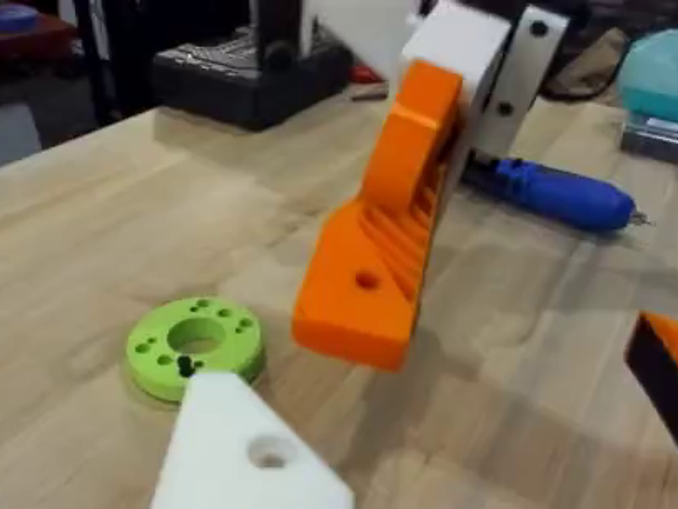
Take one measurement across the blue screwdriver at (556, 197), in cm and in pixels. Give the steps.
Physical size ≈ 4.3 cm
Edges: (550, 217), (565, 173)
Size in the image = √((565 − 550)² + (217 − 173)²) = 46 px
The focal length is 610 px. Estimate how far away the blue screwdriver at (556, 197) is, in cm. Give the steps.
Distance from the camera = focal length × physical size ÷ size in the image = 610 × 4.3 ÷ 46 = 57.0 cm
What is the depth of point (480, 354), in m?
0.435
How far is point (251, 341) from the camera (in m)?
0.402
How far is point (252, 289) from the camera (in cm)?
48.2
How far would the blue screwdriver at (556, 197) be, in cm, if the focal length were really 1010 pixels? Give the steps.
Distance from the camera = focal length × physical size ÷ size in the image = 1010 × 4.3 ÷ 46 = 94.4 cm
